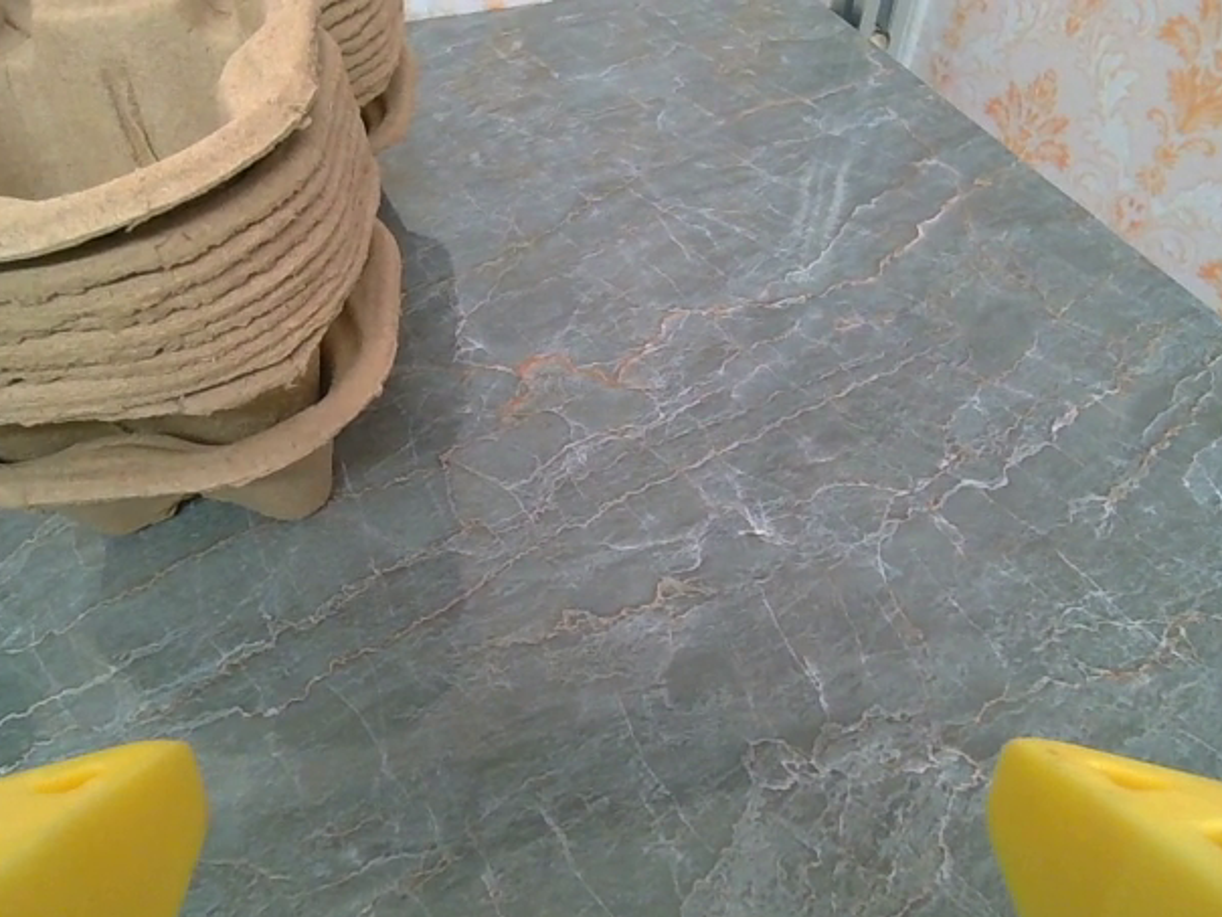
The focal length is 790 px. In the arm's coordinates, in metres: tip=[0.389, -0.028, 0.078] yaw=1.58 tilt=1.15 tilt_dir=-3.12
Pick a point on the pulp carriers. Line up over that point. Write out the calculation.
Pulp carriers: pixel (142, 266)
Where the gripper would land: (609, 902)
Error right in the image ≈ -0.066 m
Error up in the image ≈ 0.067 m
Image right, in the arm's axes = (cos(yaw), sin(yaw)) = (cos(1.58), sin(1.58)) = (-0.009, 1.000)
Image up, in the arm's axes = (-sin(yaw), cos(yaw)) = (-1.000, -0.009)
Move = error right × image right + error up × image up = -0.066 × (-0.009, 1.000) + 0.067 × (-1.000, -0.009) = (-0.066, -0.067) m
New position = tip + move = (0.389, -0.028) + (-0.066, -0.067) = (0.323, -0.095) m
Length of the move = √((-0.066)² + (-0.067)²) = 0.094 m
Lined up to begin with (within 0.02 m)? 0.094 ≥ 0.02, so no
